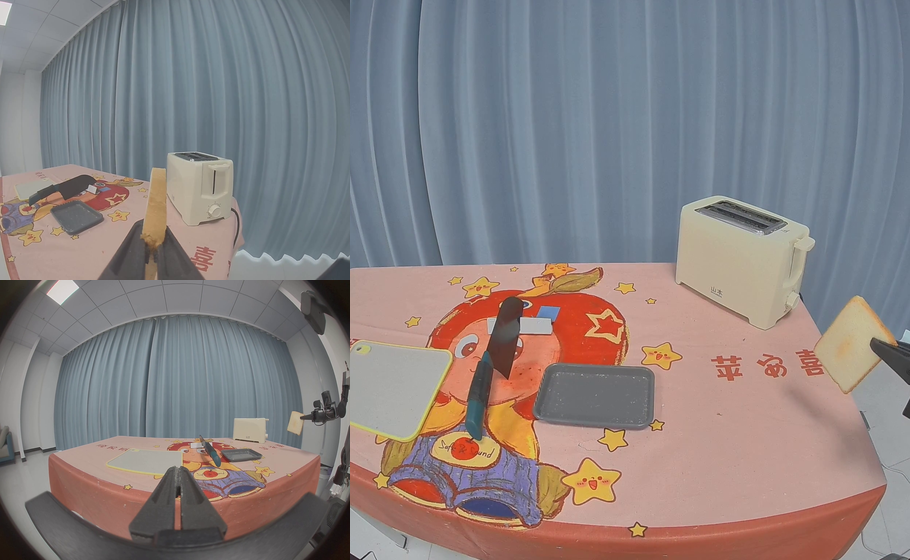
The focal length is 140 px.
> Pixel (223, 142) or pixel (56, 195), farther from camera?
Pixel (223, 142)
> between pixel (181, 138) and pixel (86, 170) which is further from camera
Pixel (181, 138)
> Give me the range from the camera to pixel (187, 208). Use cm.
Roughly 32.1 cm
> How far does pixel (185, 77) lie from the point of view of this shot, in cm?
Roughly 107.4 cm
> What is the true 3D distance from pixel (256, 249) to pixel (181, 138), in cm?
Roughly 111.9 cm
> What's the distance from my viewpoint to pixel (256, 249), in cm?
Roughly 86.4 cm
